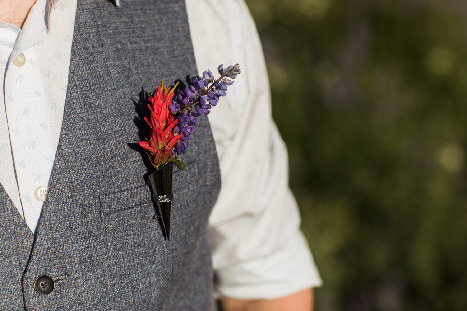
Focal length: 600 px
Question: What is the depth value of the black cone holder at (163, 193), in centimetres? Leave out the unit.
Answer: 51.4

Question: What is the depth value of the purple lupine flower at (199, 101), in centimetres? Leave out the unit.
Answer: 49.5

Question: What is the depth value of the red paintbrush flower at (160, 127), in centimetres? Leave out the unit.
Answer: 49.4

